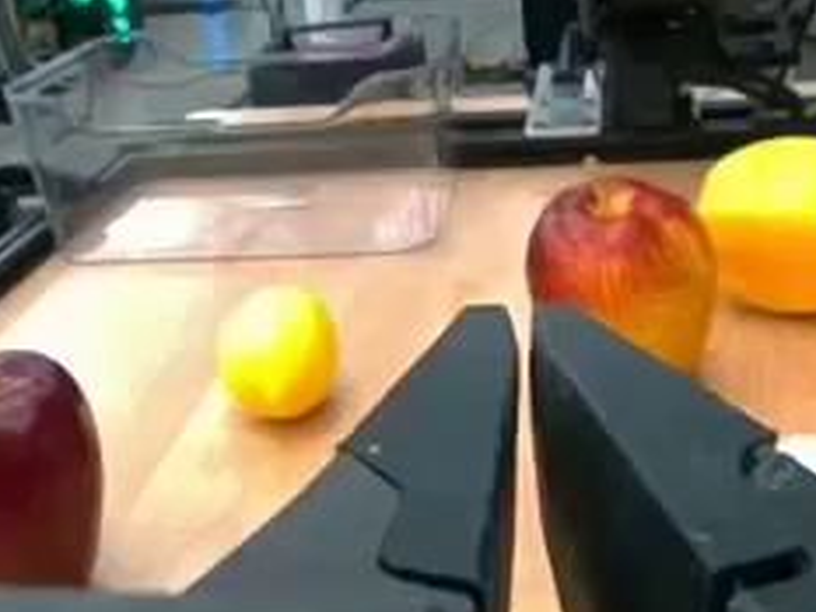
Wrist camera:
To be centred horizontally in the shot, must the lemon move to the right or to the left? Right.
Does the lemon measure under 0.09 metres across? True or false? True.
